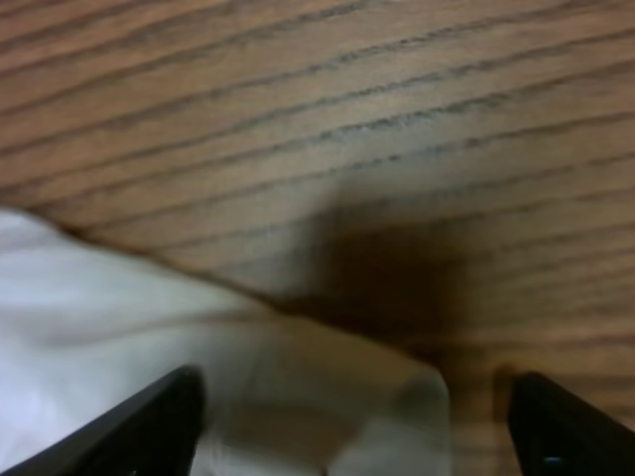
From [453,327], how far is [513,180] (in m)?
0.04

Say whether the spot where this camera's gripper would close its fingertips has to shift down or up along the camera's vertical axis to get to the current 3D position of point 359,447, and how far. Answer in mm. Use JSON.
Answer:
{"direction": "down", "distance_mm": 19}

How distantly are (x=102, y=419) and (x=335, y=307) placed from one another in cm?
5.7

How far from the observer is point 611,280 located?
102 mm

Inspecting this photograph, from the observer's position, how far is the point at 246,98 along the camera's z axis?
11.2 cm

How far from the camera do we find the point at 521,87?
0.10 m

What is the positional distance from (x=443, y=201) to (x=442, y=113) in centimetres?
2.2

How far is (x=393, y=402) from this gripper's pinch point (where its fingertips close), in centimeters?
1.7

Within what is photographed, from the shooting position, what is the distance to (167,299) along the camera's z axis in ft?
0.38

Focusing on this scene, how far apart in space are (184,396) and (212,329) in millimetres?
25

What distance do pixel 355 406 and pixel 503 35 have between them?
0.10 metres

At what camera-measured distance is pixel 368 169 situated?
10.9 cm

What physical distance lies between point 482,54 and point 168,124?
82 millimetres

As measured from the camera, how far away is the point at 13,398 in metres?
0.12

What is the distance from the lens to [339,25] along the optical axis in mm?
108

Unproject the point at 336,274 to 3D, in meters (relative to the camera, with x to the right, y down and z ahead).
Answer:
(0.005, 0.009, 0.111)

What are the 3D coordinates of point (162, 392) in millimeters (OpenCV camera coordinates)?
(-28, 28, 81)

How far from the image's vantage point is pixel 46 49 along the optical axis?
118mm

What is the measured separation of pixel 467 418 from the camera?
0.11m

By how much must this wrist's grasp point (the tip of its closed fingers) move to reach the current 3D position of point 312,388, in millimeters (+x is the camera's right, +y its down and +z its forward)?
(-9, 3, 13)

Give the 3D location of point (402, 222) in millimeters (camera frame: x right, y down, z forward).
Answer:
(22, -4, 108)

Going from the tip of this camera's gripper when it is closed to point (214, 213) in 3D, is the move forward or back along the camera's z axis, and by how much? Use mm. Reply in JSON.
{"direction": "forward", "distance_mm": 19}
